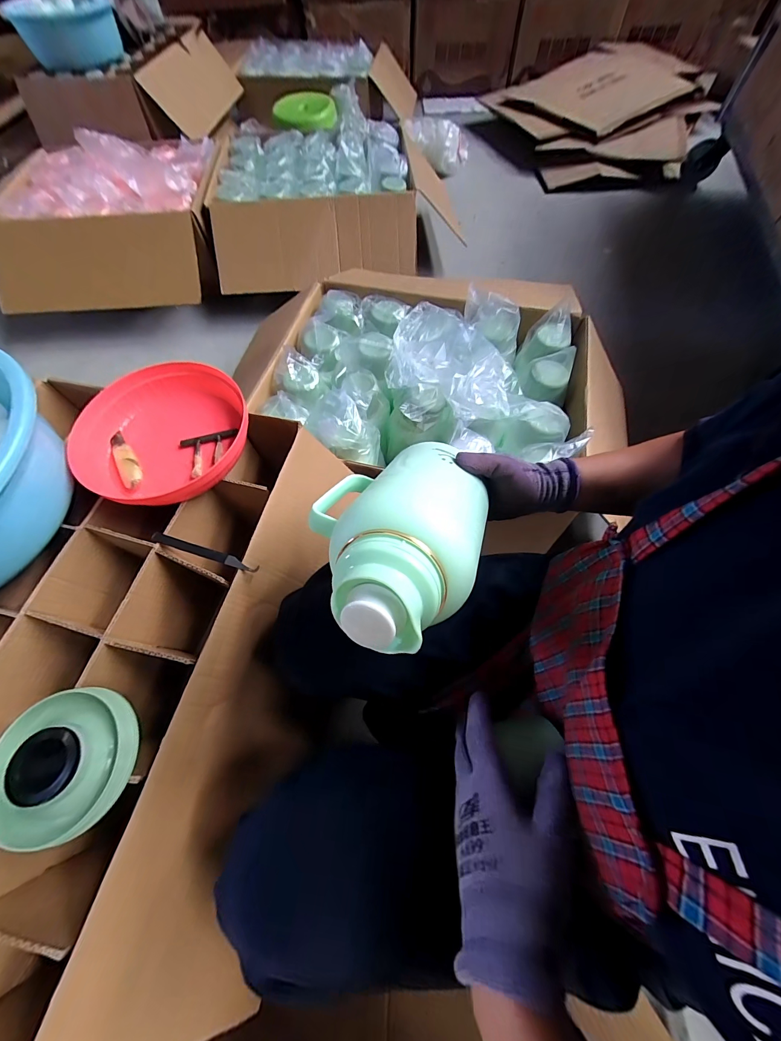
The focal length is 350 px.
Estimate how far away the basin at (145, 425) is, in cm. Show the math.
Edge pixels: (66, 439), (246, 439)
Actual size across the line of sight ≈ 25.3 cm
Size in pixels = 246 - 66 = 180 px
Depth = focal length * actual size / size in pixels = 350 * 25.3 / 180 = 49.2 cm
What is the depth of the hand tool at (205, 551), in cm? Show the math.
Edge pixels: (153, 536), (257, 570)
Actual size across the line of sight ≈ 13.5 cm
Size in pixels = sqrt((257 - 153)^2 + (570 - 536)^2) = 109 px
Depth = focal length * actual size / size in pixels = 350 * 13.5 / 109 = 43.3 cm
